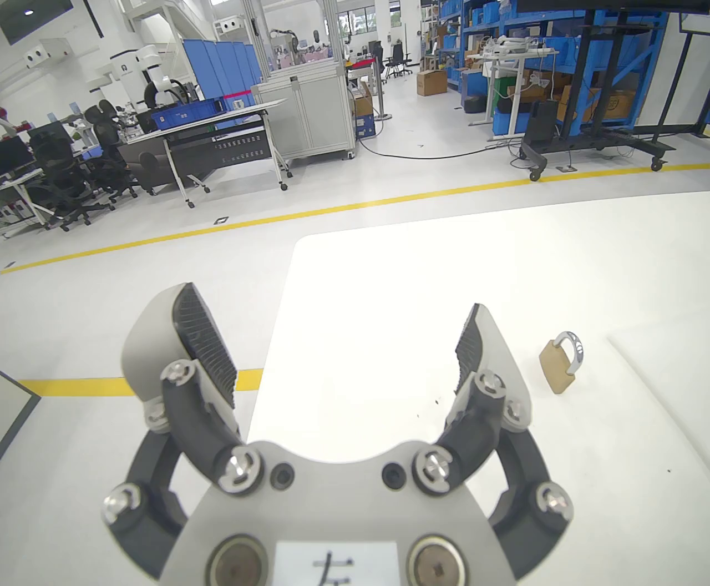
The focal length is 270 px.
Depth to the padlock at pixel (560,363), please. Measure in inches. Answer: 9.9 inches
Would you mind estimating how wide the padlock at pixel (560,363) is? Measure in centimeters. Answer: 3.7 centimeters
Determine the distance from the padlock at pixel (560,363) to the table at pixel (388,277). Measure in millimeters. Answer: 240 millimeters
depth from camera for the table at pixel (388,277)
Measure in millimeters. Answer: 419 millimeters
